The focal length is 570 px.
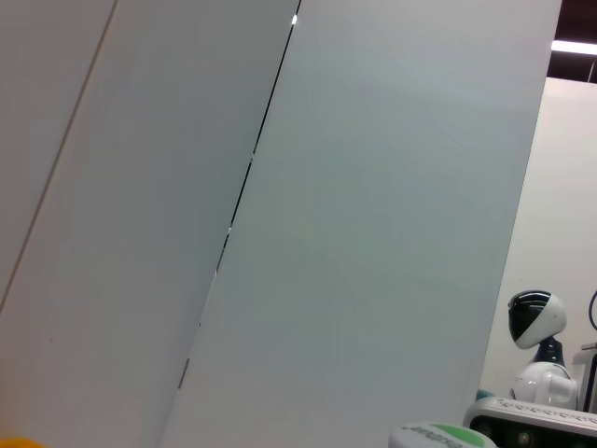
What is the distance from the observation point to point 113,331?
636mm

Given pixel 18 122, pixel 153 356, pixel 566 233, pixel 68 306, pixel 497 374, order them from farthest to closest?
1. pixel 566 233
2. pixel 497 374
3. pixel 153 356
4. pixel 68 306
5. pixel 18 122

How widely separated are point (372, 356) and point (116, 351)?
338 millimetres

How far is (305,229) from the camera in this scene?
842mm

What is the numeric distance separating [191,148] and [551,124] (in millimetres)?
3414

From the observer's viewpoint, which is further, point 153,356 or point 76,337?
point 153,356

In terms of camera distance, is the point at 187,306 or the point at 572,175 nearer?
the point at 187,306

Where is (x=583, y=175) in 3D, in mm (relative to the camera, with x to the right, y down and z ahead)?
(1668, -290, 3286)

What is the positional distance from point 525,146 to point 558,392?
116.5 centimetres

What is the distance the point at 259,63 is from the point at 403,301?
40.1 cm

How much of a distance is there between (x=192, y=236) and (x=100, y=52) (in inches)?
12.08

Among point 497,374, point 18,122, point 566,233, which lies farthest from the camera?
point 566,233

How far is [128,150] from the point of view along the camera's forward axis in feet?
1.901

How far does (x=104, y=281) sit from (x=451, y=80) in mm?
568

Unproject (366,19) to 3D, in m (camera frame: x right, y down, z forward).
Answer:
(0.117, -0.326, 0.899)

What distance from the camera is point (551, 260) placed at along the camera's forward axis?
3.139 m

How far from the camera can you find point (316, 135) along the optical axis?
0.872 m

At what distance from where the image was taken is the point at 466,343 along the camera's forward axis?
0.759 meters

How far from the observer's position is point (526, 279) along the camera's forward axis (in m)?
3.116

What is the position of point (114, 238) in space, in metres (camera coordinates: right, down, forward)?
(-0.184, 0.013, 0.593)

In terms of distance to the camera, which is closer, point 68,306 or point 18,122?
point 18,122

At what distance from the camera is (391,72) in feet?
2.851

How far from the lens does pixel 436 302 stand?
30.66 inches
